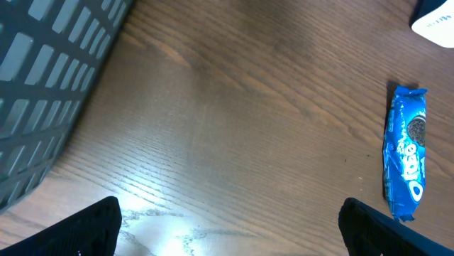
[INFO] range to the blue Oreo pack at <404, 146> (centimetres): 33.0
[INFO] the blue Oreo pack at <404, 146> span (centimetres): 20.1
